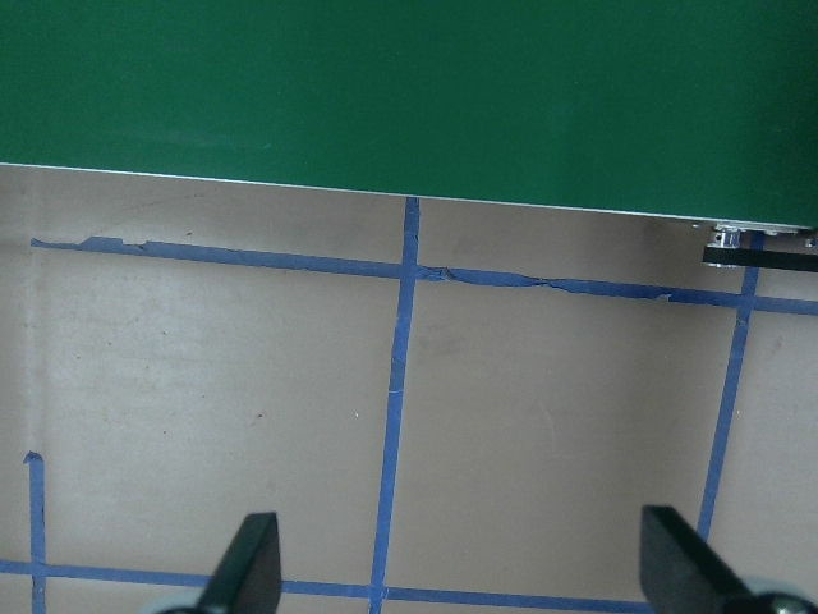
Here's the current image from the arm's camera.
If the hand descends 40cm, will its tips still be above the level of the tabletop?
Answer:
Nope
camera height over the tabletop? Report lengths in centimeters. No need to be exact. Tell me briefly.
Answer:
It's 40cm up.
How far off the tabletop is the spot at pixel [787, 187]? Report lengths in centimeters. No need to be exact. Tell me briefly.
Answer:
It's 7cm up.
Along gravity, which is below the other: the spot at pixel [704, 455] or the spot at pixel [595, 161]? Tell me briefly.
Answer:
It's the spot at pixel [704, 455].
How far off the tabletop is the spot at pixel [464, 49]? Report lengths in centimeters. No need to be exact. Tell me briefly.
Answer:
Its height is 7cm.
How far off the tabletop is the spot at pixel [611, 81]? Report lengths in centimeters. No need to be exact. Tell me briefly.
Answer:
Its height is 7cm.
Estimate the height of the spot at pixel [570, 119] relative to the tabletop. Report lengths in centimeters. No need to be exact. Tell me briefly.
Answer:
It's 7cm up.
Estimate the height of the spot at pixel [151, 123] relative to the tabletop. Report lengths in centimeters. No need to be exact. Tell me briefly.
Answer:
Its height is 7cm.
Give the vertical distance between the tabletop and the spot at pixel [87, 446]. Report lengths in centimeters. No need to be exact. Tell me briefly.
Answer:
It's 0cm up.
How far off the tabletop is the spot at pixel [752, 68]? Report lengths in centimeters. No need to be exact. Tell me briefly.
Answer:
Its height is 7cm.
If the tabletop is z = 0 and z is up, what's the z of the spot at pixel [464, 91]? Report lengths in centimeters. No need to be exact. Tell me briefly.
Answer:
Its height is 7cm.
